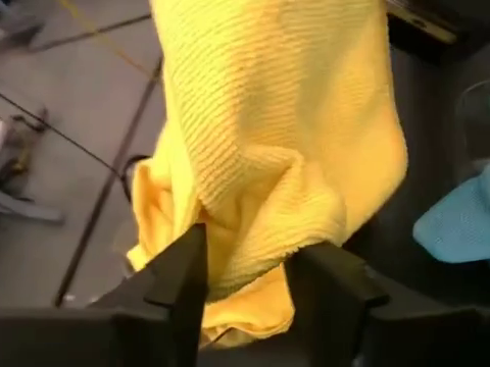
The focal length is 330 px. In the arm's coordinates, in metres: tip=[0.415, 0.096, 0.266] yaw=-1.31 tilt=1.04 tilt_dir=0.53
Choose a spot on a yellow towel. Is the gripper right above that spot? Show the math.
Yellow towel: pixel (247, 267)
Where the gripper would land: (247, 244)
Offset right in the image ≈ 0.001 m
Offset up in the image ≈ -0.009 m
Image right, in the arm's axes = (cos(yaw), sin(yaw)) = (cos(-1.31), sin(-1.31)) = (0.258, -0.966)
Image up, in the arm's axes = (-sin(yaw), cos(yaw)) = (0.966, 0.258)
Move = offset right × image right + offset up × image up = 0.001 × (0.258, -0.966) + (-0.009) × (0.966, 0.258) = (-0.008, -0.003) m
Goal = tip + move = (0.415, 0.096) + (-0.008, -0.003) = (0.407, 0.093) m
Distance to move = √((-0.008)² + (-0.003)²) = 0.009 m
Lined up (within 0.02 m)? 0.009 < 0.02, so yes
